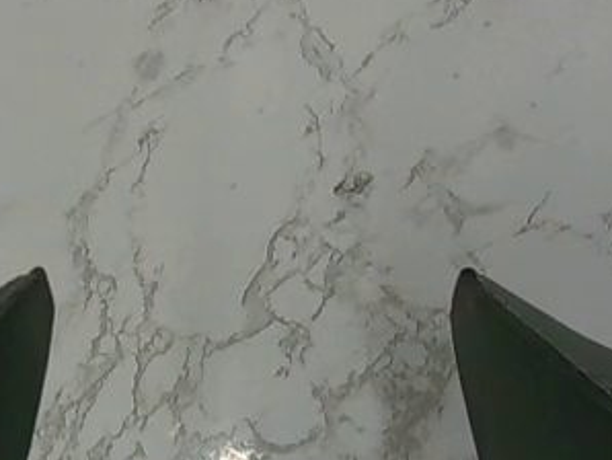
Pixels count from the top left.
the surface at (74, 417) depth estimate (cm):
26.6
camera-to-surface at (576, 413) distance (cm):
9.7
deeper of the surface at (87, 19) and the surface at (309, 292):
surface at (87, 19)
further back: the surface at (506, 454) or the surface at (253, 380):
surface at (253, 380)
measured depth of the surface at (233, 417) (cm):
25.2
